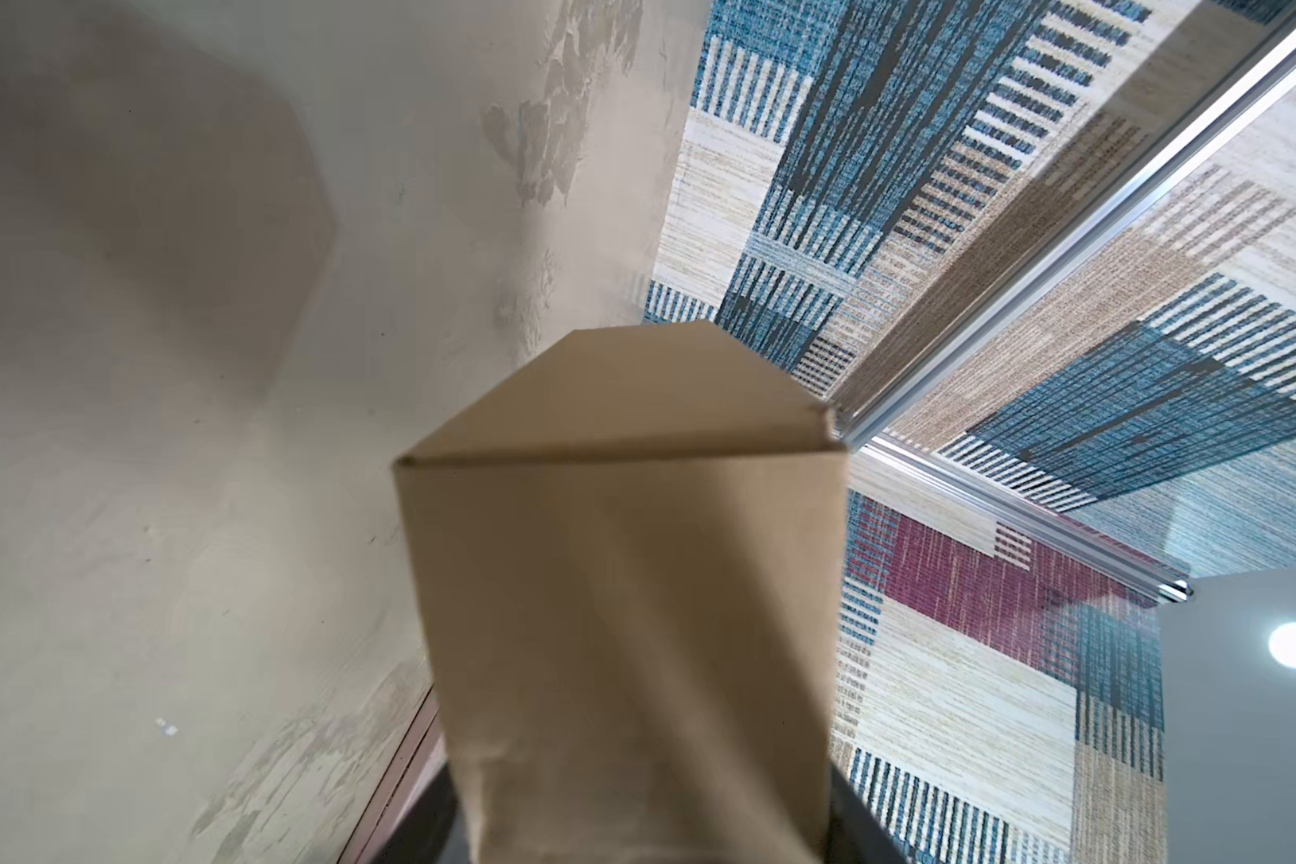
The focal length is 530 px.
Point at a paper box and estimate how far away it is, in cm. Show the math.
Position in the image: (663, 762)
Endpoints: (426, 638), (835, 638)
Apparent size = 835 - 426 = 409 px
True size ≈ 4.6 cm
Distance from the camera = focal length × true size / apparent size = 530 × 4.6 / 409 = 6.0 cm
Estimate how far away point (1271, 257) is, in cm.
45.3
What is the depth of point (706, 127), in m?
0.578
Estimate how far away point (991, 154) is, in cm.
48.9
